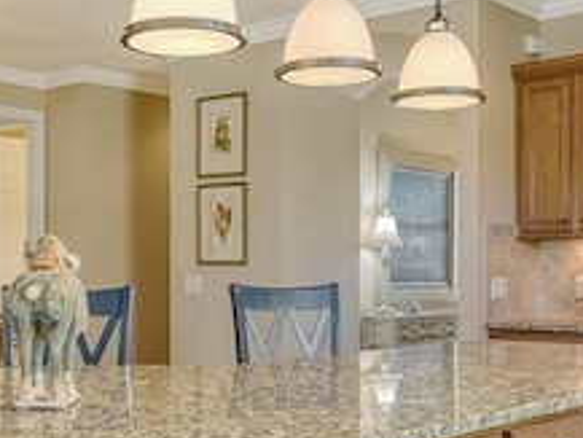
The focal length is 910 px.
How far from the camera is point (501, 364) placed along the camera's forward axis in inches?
106

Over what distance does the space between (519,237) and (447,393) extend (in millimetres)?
3243

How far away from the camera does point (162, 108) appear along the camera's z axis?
24.5ft

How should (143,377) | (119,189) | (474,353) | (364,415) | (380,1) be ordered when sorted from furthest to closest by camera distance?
(119,189) → (380,1) → (474,353) → (143,377) → (364,415)

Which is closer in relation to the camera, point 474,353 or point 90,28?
point 474,353

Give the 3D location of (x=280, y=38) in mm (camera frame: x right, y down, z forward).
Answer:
(-75, -1077, 5574)

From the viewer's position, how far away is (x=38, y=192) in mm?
7013

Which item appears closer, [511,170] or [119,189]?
[511,170]

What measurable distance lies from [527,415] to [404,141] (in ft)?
13.6

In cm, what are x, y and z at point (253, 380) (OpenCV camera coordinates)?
(-10, 41, 229)

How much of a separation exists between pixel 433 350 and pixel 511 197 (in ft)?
7.29

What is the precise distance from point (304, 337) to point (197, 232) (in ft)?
9.09

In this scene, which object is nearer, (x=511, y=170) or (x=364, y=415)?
(x=364, y=415)

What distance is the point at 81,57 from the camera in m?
6.55

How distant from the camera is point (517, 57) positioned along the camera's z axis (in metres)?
5.14

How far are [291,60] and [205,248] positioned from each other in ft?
11.0

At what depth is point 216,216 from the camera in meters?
5.79

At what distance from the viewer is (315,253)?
5.39 meters

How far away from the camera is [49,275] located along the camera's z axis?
1.67m

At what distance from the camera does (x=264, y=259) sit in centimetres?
553

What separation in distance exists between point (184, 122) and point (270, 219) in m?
0.97

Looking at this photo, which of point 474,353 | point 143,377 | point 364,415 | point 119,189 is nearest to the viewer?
point 364,415

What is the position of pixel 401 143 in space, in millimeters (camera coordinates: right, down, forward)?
(687, -470, 5890)
